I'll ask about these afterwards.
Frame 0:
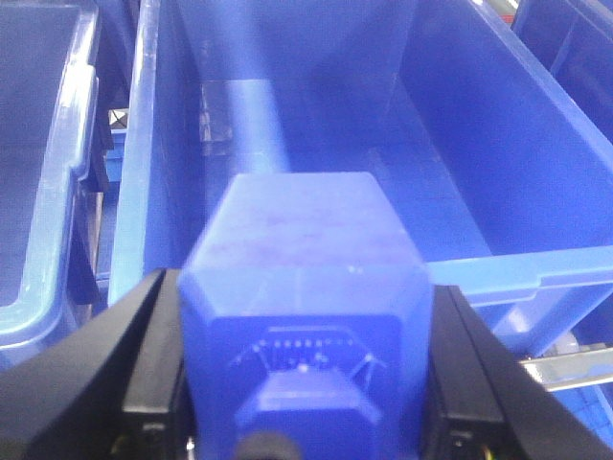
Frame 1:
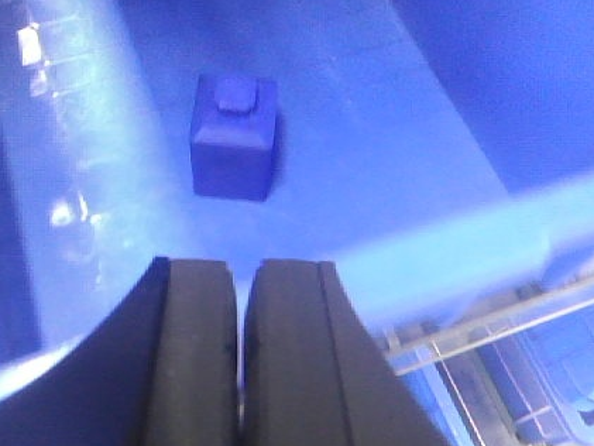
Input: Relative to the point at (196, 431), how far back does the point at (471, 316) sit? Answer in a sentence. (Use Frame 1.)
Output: Depth difference is 0.311m.
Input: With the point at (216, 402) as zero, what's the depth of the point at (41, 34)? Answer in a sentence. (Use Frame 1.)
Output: It's 0.380m farther away.
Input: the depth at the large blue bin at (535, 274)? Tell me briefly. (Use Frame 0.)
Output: About 0.278m from the camera.
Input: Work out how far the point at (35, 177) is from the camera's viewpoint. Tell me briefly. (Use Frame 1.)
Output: 0.416m from the camera.
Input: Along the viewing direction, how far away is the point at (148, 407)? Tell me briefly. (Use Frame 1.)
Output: 0.079m or so.
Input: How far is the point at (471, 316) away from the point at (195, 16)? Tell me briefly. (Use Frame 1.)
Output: Estimated: 0.272m.
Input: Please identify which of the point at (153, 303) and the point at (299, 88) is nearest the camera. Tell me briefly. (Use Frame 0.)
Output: Closer: the point at (153, 303)
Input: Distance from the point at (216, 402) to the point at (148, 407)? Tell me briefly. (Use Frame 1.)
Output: Best guess: 0.009m.
